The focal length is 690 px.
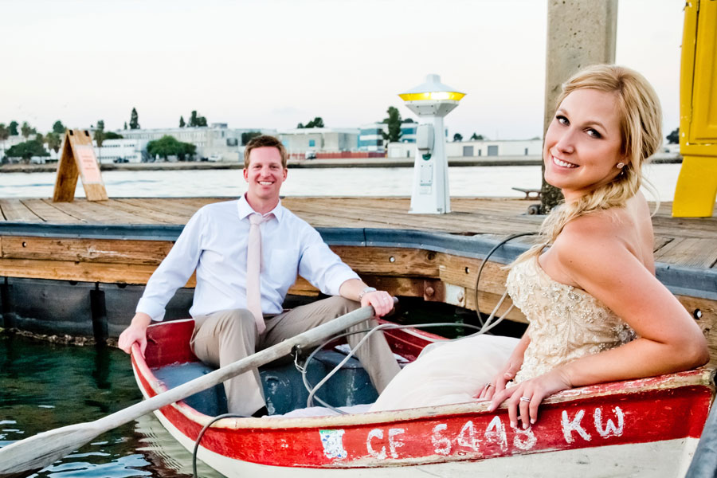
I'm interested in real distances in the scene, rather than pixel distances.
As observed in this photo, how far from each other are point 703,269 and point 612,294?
1.69m

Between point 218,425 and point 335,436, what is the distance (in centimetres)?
72

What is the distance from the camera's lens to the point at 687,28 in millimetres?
5488

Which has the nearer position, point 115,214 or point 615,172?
point 615,172

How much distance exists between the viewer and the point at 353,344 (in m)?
3.68

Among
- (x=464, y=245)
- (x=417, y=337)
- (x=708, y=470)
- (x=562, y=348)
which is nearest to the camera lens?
(x=708, y=470)

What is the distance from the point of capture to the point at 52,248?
19.4 ft

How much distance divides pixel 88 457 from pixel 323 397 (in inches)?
51.5

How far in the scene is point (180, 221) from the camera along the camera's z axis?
6.34m

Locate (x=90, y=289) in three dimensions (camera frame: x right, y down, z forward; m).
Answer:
(-2.32, 0.44, 5.98)

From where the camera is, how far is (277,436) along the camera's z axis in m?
2.62

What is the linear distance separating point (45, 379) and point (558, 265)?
4424 mm

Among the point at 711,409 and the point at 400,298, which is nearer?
the point at 711,409

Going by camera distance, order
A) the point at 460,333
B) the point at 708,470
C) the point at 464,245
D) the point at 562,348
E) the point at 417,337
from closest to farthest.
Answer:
the point at 708,470
the point at 562,348
the point at 417,337
the point at 464,245
the point at 460,333

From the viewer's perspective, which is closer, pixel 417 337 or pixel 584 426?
pixel 584 426

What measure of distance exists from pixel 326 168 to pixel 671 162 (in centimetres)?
2902

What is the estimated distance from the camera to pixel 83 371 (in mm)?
5355

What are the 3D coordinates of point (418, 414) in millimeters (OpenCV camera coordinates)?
(187, 547, 2148)

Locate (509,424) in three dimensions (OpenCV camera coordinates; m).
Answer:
(0.44, 0.54, 2.01)

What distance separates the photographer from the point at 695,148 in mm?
5500

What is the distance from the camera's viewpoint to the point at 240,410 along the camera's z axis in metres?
3.34

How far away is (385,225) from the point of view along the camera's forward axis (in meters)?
5.55

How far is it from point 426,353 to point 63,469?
2.09 m
